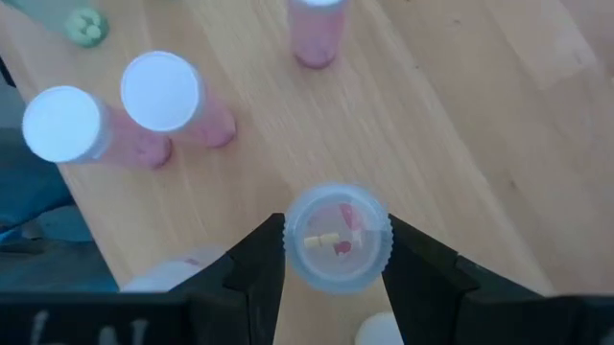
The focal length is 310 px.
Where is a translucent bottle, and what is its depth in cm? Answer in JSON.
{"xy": [317, 15], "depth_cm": 11.4}
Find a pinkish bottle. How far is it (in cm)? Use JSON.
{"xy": [78, 130], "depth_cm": 10.4}
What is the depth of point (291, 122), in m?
0.167
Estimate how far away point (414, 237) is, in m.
0.086
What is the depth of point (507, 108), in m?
0.210
